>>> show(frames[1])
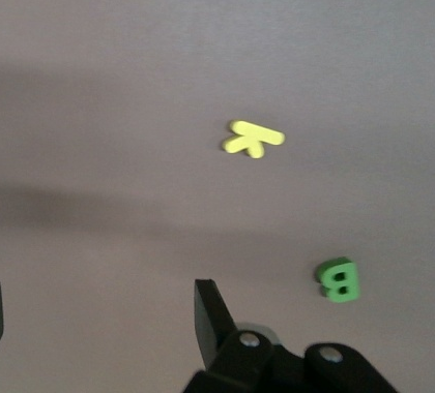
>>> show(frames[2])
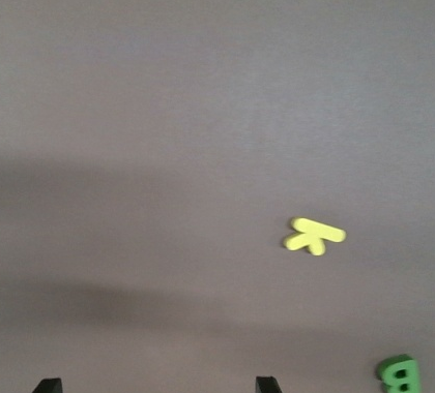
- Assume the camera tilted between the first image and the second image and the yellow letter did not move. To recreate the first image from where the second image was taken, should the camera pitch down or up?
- Down.
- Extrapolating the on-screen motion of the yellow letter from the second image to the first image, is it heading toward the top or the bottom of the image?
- The top.
